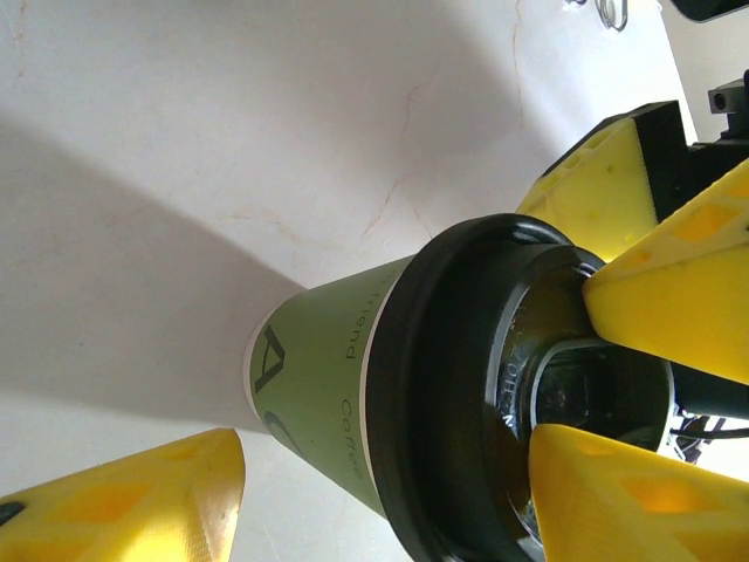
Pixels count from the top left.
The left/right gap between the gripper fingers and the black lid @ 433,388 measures 10 mm to the right.
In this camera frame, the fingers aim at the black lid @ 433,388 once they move up.
